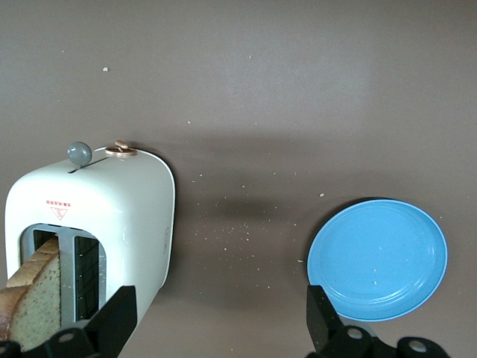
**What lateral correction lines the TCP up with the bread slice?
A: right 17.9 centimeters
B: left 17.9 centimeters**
B

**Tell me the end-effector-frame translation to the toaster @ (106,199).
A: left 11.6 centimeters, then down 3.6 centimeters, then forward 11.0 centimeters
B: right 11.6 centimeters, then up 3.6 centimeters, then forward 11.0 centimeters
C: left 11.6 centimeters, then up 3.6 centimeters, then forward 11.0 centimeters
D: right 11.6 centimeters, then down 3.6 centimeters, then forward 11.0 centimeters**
C

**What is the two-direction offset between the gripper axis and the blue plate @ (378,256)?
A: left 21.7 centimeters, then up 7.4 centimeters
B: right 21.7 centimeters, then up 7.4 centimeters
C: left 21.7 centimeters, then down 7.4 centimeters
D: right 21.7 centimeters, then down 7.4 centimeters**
D

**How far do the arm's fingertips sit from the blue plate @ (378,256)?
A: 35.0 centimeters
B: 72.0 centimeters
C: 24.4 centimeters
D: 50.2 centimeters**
A

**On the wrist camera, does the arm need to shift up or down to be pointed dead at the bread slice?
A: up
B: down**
B

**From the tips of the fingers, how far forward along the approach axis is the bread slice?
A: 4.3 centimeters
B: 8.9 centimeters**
B

